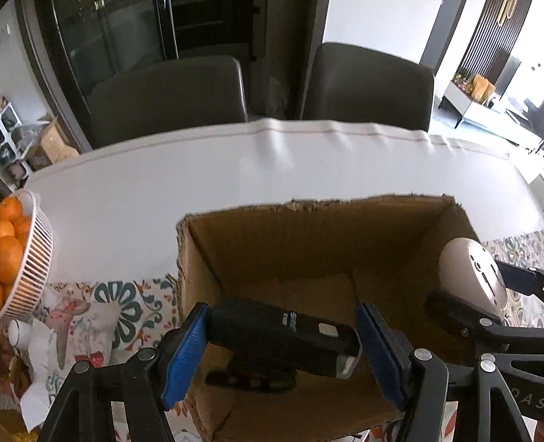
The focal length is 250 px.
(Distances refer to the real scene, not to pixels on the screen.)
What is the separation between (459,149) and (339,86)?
353 millimetres

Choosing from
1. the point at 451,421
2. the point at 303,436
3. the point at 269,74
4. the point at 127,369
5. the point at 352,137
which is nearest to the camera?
the point at 127,369

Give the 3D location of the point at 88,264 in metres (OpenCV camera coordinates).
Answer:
(-0.281, 0.057, 0.290)

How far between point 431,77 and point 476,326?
739mm

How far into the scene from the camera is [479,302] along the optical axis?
9.5cm

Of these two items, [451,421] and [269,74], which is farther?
[269,74]

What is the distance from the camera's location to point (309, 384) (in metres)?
0.214

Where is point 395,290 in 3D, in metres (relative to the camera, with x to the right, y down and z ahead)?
(0.157, 0.086, 0.272)

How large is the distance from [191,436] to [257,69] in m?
1.619

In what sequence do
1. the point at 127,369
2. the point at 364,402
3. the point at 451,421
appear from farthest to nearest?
1. the point at 451,421
2. the point at 364,402
3. the point at 127,369

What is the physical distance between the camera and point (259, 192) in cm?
36.1

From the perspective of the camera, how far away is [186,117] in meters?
0.453

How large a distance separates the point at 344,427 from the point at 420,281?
0.623 feet

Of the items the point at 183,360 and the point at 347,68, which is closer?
the point at 183,360

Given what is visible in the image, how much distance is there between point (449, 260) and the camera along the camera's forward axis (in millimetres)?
120

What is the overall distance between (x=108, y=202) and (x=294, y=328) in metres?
0.391

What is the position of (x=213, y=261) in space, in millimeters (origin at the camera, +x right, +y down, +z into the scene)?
(-51, 35, 208)

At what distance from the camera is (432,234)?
20.8cm

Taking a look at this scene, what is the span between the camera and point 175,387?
0.065 meters

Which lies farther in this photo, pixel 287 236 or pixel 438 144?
pixel 438 144

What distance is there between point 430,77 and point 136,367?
32.47 inches

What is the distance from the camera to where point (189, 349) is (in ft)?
0.270

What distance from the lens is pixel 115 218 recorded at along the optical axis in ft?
1.093
